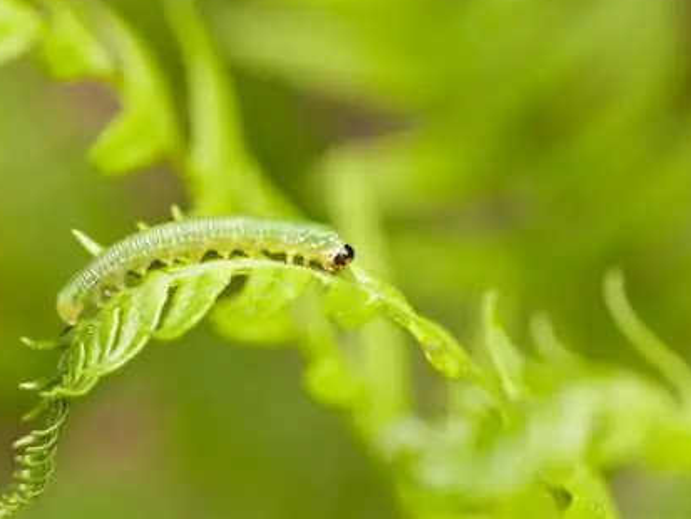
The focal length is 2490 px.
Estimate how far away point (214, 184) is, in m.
0.202
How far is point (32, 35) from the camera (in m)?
0.191
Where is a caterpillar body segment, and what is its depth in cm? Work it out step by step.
Pixel: (198, 248)
Edge pixels: (61, 292), (338, 235)
Apparent size = sqrt((338 - 61)^2 + (292 - 235)^2) = 283 px
Real size: about 1.8 cm
Depth = focal length * real size / apparent size = 2490 * 1.8 / 283 = 15.8 cm
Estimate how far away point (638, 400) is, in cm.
19.2
